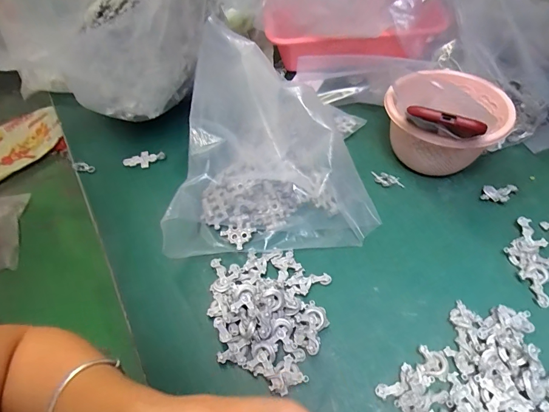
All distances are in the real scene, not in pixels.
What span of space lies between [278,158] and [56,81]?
465mm

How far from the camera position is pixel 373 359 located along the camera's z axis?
0.333 metres

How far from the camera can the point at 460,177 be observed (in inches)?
18.81

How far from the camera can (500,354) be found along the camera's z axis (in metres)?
0.320

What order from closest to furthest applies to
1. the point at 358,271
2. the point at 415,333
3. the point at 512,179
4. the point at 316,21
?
the point at 415,333 → the point at 358,271 → the point at 512,179 → the point at 316,21

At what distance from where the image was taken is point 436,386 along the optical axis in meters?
0.312

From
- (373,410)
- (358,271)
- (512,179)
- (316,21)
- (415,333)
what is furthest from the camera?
(316,21)

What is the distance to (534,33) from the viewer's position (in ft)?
1.354

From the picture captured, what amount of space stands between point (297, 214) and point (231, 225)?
0.083 m

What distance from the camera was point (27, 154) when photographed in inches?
66.54

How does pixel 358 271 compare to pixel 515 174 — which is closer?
pixel 358 271

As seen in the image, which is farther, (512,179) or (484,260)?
(512,179)

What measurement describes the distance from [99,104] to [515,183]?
57.7 cm

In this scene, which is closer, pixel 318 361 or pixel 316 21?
pixel 318 361

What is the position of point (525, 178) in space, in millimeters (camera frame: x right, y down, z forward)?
(336, -36, 468)

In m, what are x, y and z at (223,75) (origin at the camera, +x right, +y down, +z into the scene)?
(-0.066, -0.172, 0.458)

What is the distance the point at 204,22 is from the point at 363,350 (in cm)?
49.9

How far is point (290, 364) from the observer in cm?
32.6

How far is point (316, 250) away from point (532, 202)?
28.5 centimetres

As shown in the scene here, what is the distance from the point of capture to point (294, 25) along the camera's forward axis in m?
0.567

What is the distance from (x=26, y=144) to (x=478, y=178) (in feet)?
6.357

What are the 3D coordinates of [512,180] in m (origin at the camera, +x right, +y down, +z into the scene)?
(0.316, -0.033, 0.463)

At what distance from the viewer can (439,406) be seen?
11.89 inches
